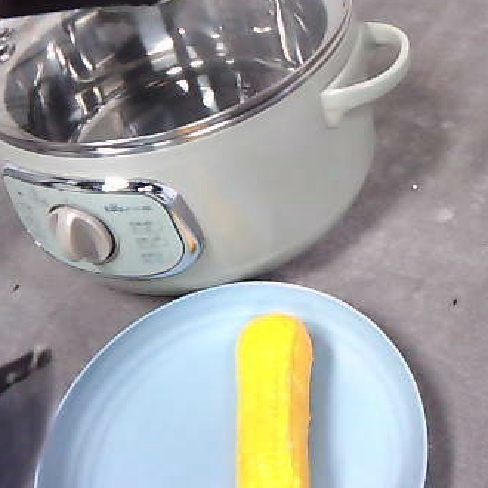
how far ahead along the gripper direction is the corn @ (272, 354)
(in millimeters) 190 millimeters
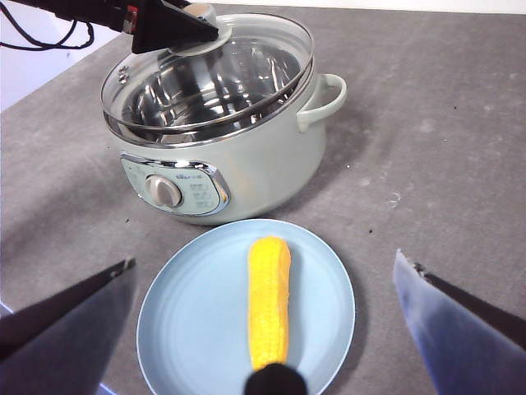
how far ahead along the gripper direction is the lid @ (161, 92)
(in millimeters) 368 millimeters
